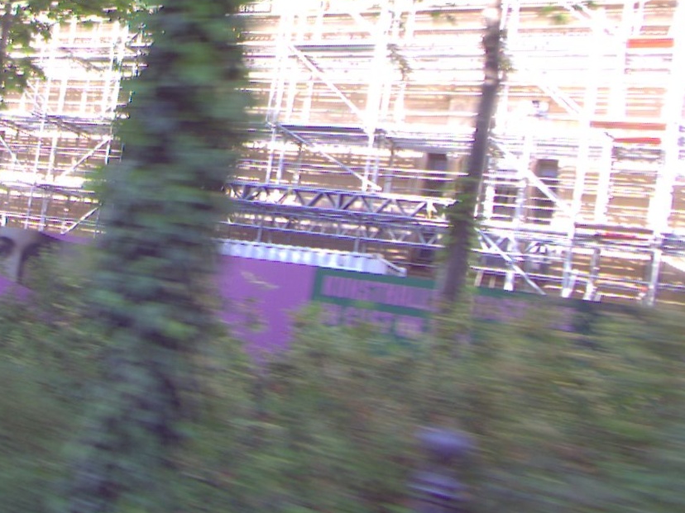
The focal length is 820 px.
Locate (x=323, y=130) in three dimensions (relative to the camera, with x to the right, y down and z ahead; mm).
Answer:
(-557, -3061, 21029)

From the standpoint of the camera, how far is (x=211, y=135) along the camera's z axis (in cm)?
285

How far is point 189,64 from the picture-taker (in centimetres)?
278

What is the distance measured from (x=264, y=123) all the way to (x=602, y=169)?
19.2 m

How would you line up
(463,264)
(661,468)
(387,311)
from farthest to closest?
(387,311), (463,264), (661,468)

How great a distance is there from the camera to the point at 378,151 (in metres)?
20.5

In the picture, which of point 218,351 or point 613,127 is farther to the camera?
point 613,127

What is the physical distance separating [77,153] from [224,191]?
23449 mm

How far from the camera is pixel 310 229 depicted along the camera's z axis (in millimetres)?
20226

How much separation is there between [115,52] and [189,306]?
2.94 ft

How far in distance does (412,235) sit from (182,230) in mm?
19579

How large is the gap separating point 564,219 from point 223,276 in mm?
19135

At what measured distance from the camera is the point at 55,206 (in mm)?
25764

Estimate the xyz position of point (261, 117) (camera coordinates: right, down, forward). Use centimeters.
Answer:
(-29, -47, 292)

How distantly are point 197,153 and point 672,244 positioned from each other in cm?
1705

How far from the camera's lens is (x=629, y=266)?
67.7 ft

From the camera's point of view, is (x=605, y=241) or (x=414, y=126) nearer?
(x=605, y=241)

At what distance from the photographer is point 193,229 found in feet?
9.00

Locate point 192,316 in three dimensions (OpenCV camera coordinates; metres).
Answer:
(-0.51, 0.20, 2.72)

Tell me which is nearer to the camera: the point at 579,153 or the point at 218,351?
the point at 218,351

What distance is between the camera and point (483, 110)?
8373 millimetres

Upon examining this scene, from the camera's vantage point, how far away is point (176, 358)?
2677mm

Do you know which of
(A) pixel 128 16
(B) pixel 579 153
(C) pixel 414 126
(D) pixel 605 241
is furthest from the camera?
(C) pixel 414 126
